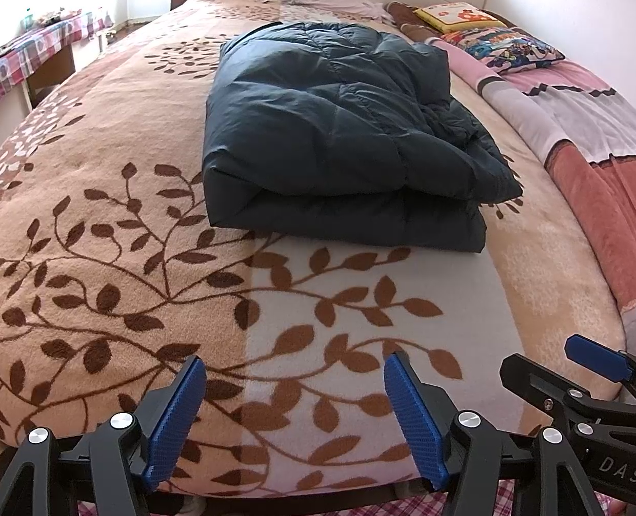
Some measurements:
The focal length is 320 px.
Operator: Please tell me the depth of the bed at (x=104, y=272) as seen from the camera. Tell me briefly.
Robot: Depth: 20.3 cm.
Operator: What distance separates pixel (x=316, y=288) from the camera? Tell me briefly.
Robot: Roughly 22.6 cm from the viewpoint.
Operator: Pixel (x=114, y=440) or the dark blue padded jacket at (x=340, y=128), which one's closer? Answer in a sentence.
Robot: Pixel (x=114, y=440) is closer.
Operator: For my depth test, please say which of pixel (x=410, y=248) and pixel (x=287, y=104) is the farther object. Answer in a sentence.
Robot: Pixel (x=410, y=248) is more distant.
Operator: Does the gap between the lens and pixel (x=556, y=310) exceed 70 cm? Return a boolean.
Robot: false
